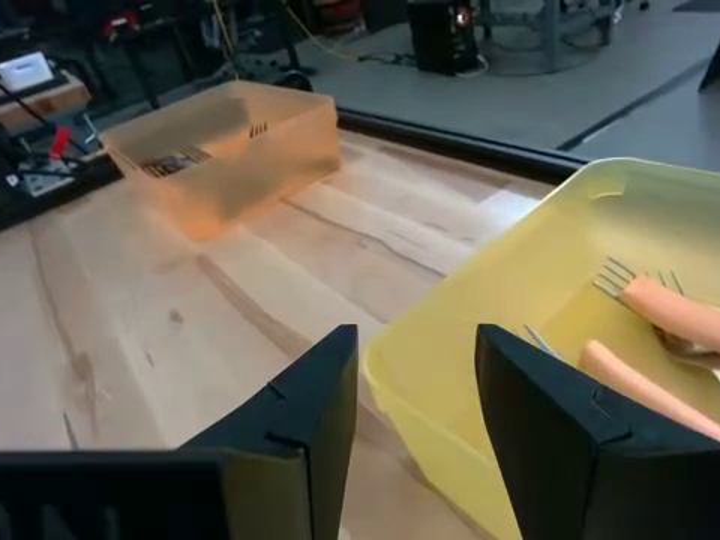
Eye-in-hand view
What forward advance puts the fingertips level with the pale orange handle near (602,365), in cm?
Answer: 8.9 centimeters
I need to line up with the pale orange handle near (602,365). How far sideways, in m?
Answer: 0.085 meters to the right
